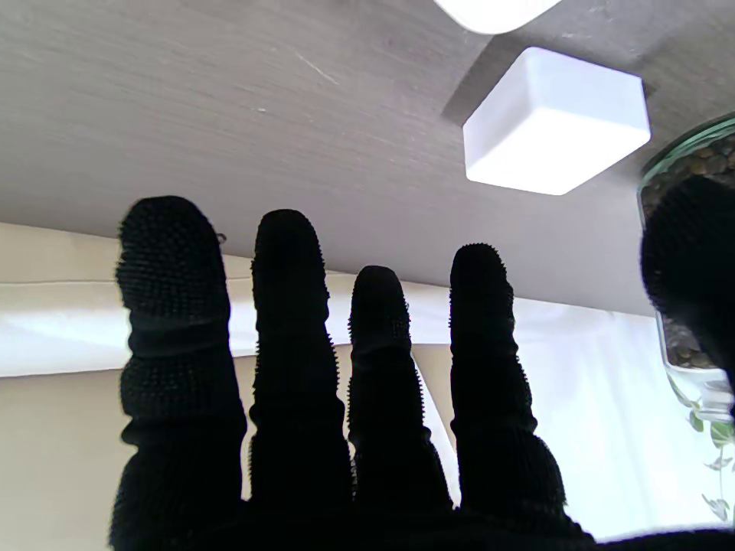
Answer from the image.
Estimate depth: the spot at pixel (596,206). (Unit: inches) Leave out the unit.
11
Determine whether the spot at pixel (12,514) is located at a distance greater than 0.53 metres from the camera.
Nope
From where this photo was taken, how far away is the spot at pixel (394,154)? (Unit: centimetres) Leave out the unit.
23
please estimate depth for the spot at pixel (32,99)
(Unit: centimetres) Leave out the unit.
19
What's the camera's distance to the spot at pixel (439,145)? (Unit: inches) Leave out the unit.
9
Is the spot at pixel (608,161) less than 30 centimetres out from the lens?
Yep
